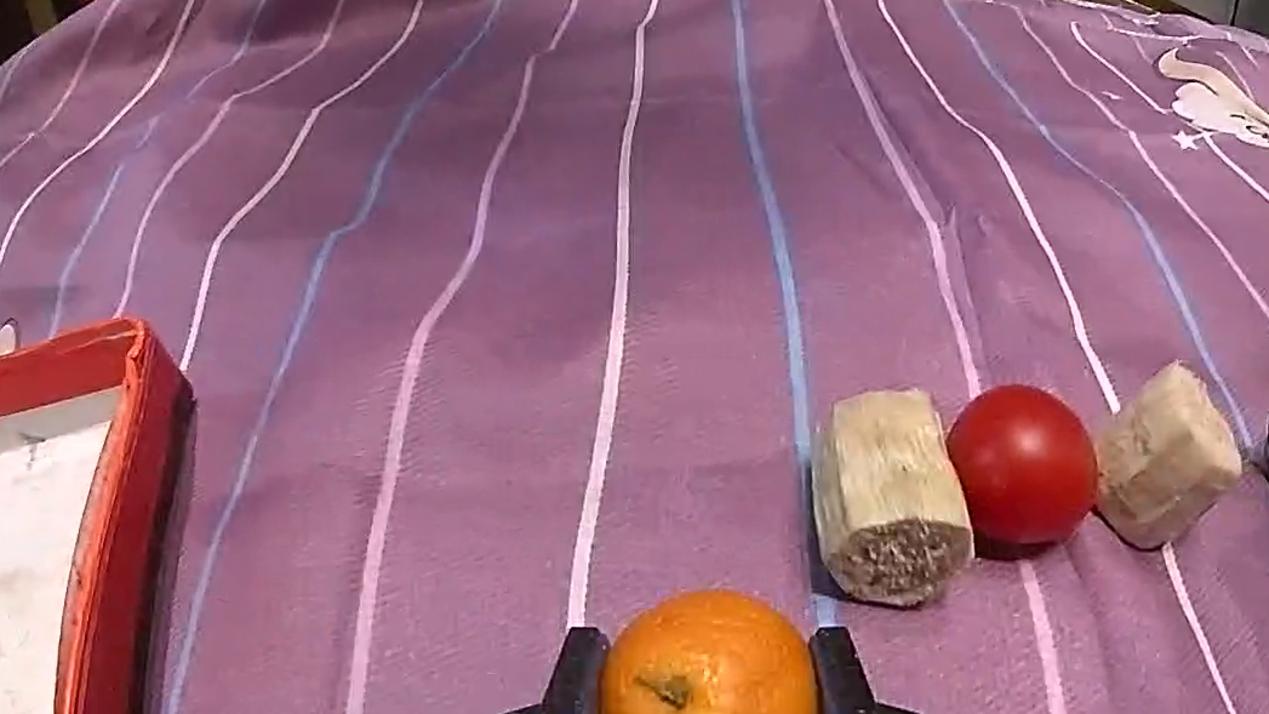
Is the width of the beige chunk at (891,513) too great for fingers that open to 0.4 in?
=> yes
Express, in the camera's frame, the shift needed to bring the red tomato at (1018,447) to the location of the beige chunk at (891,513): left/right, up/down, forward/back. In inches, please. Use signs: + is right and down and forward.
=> -1.1, +0.4, -0.4
